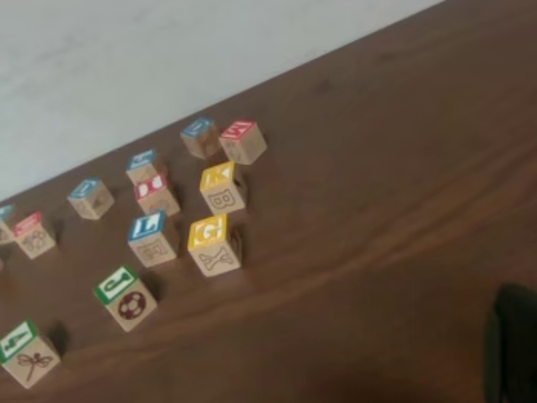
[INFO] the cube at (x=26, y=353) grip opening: 3.2 centimeters.
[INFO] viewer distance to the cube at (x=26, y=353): 34.9 centimeters.
